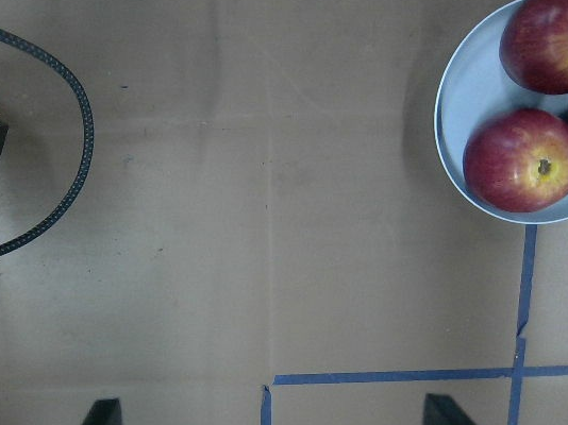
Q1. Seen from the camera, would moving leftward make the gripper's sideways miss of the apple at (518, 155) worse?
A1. yes

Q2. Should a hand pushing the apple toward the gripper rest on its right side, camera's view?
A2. yes

